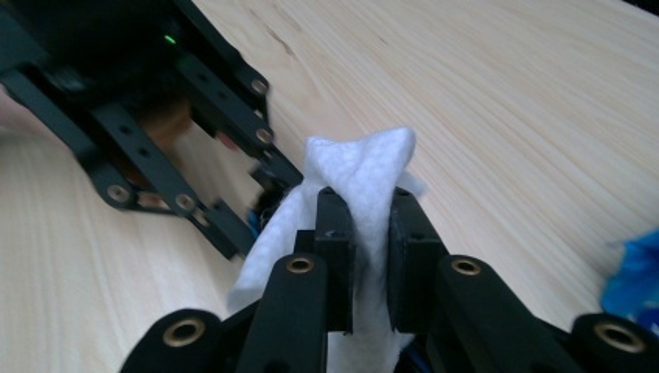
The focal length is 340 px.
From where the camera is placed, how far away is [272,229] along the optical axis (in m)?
0.099

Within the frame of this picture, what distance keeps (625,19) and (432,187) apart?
0.305 m

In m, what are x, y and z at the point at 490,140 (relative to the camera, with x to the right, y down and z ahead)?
(0.114, -0.032, 0.238)

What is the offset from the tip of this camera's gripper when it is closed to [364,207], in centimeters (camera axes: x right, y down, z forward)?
(0.0, -0.1, -2.7)

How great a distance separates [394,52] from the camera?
299 mm

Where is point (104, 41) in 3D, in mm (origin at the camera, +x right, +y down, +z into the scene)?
(-82, -53, 122)

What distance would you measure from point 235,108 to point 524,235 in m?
0.173

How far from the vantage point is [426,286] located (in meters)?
0.073

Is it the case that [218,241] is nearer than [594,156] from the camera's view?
Yes

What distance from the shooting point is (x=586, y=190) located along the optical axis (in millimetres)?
213

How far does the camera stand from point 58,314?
16.9cm

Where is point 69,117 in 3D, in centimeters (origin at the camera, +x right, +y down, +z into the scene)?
(-9.3, -2.5, 12.0)

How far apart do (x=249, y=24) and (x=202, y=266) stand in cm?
24.6

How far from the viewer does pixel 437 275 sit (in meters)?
0.068

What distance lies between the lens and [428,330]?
74 millimetres

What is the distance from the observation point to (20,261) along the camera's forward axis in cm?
18.5

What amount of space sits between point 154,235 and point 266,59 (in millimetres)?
176

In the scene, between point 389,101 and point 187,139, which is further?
point 389,101

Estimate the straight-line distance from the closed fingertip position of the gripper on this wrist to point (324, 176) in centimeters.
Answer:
2.3

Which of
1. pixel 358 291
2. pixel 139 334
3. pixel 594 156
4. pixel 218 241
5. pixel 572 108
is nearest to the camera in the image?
pixel 358 291

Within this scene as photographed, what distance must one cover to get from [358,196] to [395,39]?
0.269 meters

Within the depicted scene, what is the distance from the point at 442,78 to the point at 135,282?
261 mm

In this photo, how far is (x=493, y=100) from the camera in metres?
0.263

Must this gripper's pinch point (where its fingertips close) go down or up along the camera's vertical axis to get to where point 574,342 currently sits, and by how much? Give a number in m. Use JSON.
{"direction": "down", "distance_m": 0.018}

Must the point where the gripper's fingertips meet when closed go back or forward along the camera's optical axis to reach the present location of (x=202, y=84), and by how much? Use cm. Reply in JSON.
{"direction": "forward", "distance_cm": 2.7}

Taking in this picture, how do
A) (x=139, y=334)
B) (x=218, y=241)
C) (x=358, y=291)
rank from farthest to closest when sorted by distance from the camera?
(x=139, y=334), (x=218, y=241), (x=358, y=291)

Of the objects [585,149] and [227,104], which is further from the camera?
[585,149]
